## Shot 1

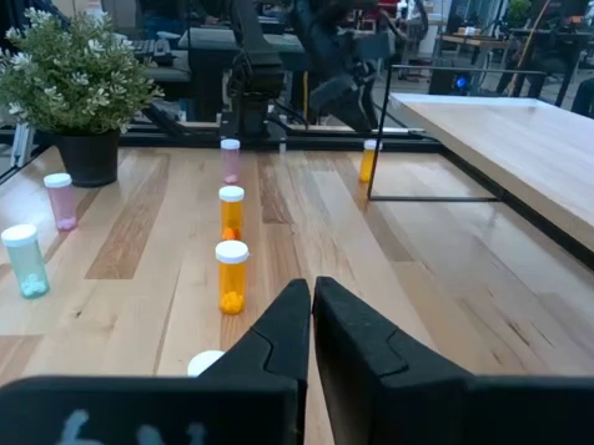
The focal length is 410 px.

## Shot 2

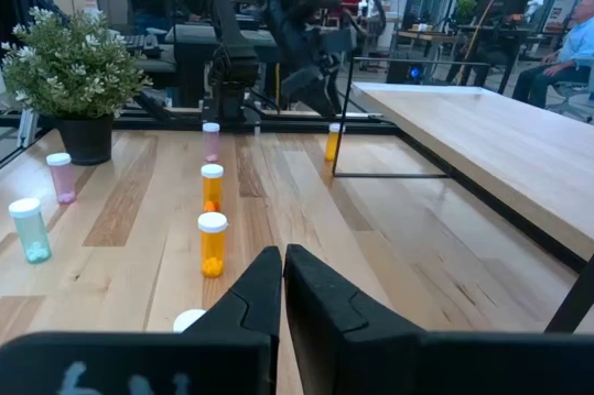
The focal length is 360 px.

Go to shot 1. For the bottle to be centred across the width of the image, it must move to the right.
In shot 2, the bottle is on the left.
